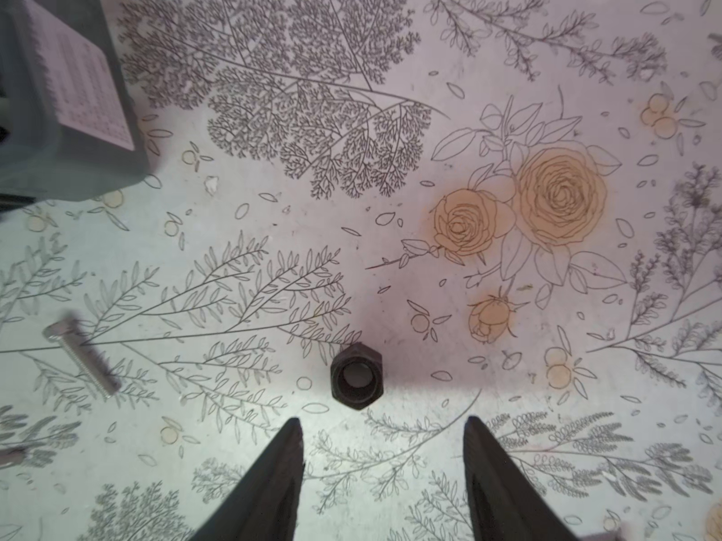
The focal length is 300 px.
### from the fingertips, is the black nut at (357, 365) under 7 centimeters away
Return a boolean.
True

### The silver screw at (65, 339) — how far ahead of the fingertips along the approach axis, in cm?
3.8 centimeters.

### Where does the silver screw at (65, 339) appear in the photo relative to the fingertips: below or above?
Above.

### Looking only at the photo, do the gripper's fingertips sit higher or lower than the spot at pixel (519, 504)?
Higher.

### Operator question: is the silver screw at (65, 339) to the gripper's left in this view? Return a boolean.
True

